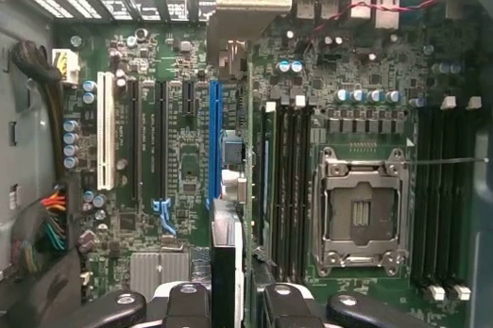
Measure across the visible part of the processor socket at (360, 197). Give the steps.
Real size: about 8.3 cm
Edge pixels: (359, 266), (361, 160)
Apparent size = sqrt((361 - 359)^2 + (266 - 160)^2) = 106 px
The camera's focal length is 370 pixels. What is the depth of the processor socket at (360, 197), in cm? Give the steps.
Depth = focal length * real size / apparent size = 370 * 8.3 / 106 = 29.0 cm
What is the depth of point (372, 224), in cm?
29.1
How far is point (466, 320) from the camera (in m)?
0.299
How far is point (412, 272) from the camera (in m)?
0.295
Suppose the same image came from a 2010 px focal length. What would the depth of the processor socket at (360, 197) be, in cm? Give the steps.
Depth = focal length * real size / apparent size = 2010 * 8.3 / 106 = 157.4 cm
